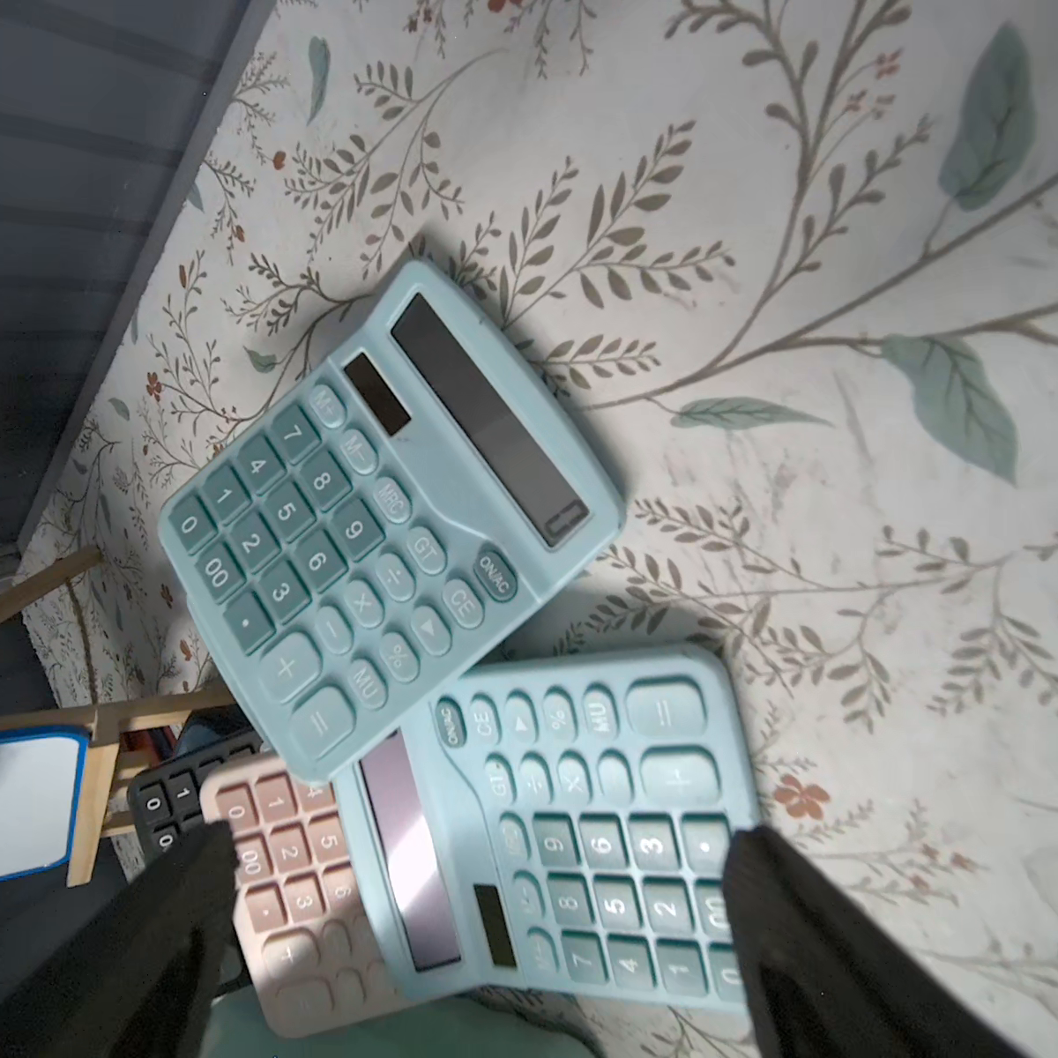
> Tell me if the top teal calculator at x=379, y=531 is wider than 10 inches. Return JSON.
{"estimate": false}
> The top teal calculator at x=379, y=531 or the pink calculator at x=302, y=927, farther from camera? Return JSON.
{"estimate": "pink calculator"}
